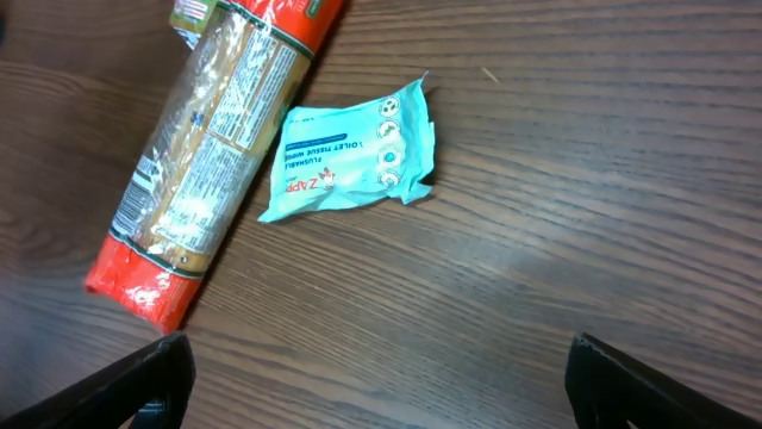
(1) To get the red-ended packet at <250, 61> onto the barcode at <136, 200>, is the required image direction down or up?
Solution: down
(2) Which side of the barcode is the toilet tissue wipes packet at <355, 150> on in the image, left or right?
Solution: right
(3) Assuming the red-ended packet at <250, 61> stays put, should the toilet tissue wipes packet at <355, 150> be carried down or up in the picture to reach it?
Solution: up
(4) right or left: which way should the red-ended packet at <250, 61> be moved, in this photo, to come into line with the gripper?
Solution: right
